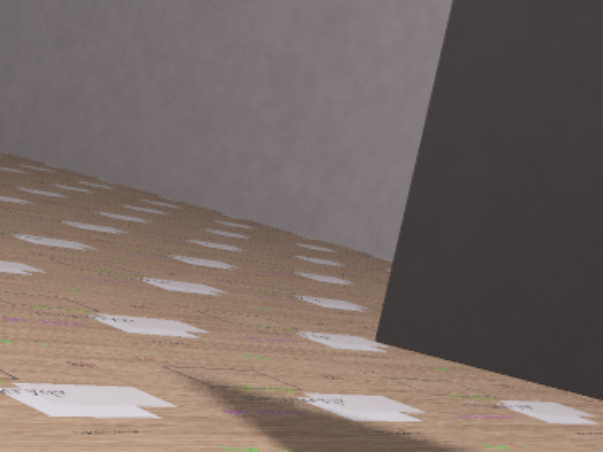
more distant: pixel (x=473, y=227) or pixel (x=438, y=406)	Pixel (x=438, y=406).
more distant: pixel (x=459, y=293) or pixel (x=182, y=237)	Pixel (x=182, y=237).
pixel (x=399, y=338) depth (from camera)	87 centimetres.
